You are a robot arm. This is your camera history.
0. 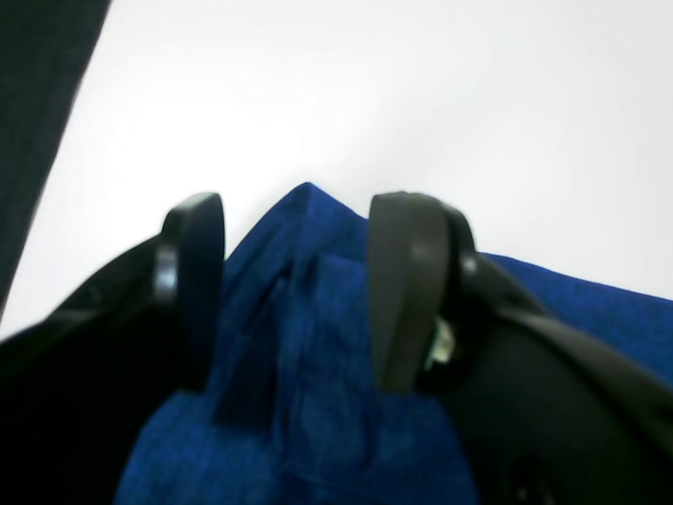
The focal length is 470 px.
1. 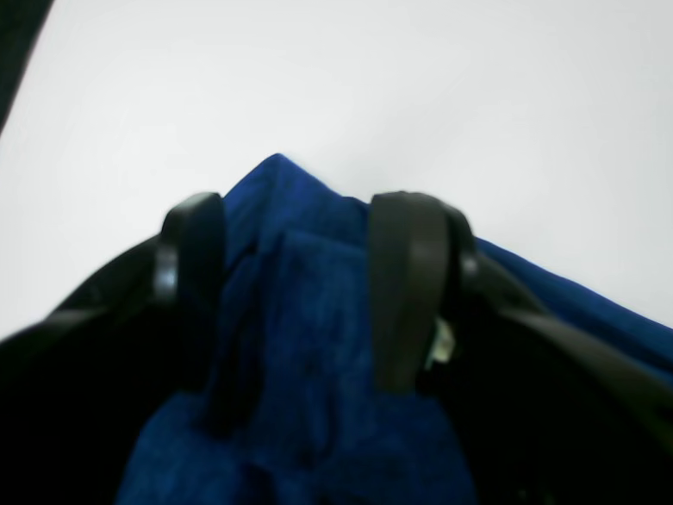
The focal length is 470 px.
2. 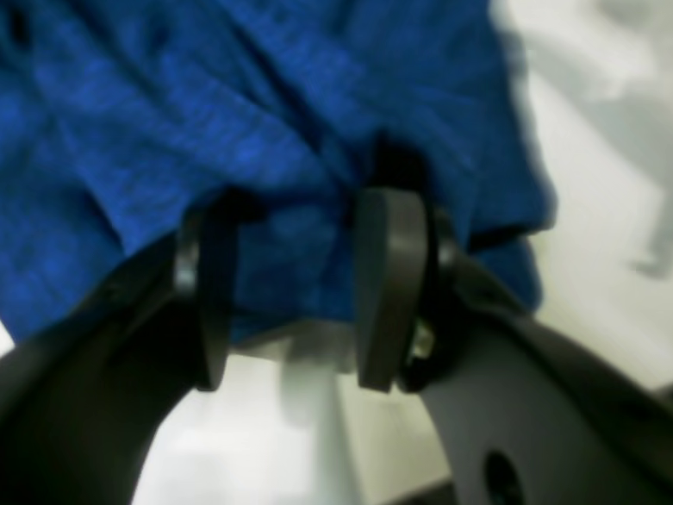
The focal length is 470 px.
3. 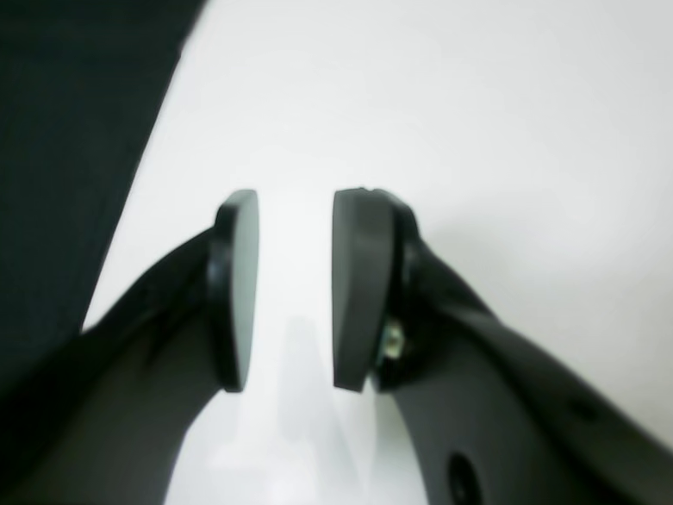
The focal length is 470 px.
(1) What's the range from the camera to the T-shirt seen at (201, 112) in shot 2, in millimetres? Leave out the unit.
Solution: 116
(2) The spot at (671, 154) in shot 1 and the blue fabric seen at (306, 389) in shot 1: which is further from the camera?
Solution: spot at (671, 154) in shot 1
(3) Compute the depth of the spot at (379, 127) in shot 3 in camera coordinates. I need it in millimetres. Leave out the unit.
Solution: 210
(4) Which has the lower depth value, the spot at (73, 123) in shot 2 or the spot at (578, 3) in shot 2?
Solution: spot at (73, 123) in shot 2
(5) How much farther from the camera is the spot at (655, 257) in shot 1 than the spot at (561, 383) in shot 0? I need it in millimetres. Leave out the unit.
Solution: 136
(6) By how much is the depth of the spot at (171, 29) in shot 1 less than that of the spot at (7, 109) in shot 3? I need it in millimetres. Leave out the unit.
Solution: 98
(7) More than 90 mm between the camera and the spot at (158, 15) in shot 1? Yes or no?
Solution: yes
